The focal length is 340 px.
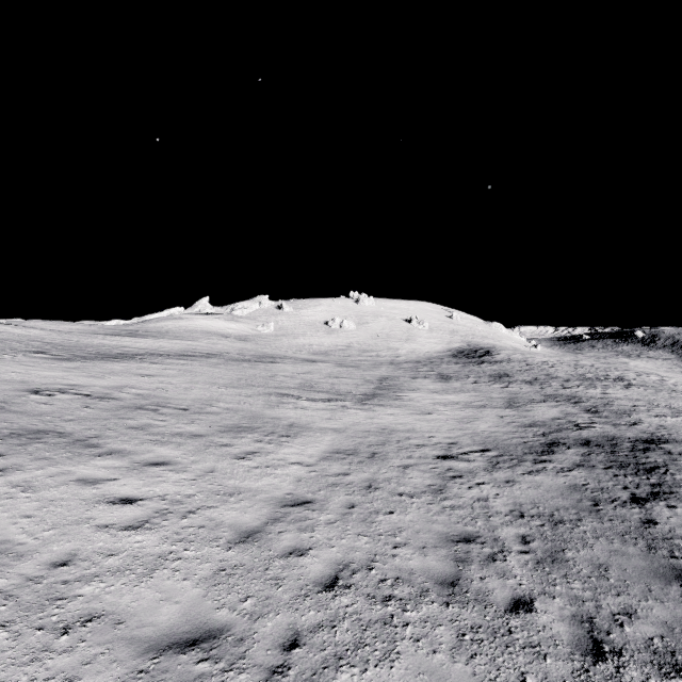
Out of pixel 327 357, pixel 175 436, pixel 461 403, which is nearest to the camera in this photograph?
pixel 175 436

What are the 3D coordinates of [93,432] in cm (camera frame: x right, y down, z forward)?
(-803, 295, 1105)

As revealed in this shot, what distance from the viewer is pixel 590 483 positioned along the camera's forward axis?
11336 millimetres

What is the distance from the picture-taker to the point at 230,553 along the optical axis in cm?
661

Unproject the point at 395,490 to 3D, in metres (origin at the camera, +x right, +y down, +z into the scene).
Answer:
(1.61, 4.38, 9.98)

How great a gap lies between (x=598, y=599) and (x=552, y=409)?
770 inches

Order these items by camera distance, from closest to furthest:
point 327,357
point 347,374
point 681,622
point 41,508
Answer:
point 681,622
point 41,508
point 347,374
point 327,357

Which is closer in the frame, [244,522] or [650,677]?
[650,677]

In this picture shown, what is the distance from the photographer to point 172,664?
439cm

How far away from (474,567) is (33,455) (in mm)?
11133

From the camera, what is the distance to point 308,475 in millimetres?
10484

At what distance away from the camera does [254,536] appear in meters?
7.22

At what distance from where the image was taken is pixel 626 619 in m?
5.69

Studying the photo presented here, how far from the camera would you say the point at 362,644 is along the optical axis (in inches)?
193

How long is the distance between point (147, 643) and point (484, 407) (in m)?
22.4

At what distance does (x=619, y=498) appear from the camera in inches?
405

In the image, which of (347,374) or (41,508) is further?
(347,374)

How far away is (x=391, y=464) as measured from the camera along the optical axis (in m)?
12.0

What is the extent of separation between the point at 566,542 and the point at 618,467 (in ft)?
23.8

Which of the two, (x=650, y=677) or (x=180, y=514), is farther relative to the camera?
(x=180, y=514)

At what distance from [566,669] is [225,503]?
22.8ft

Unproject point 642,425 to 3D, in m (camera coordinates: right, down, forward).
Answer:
(17.10, 4.81, 19.38)

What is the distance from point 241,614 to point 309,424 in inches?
408
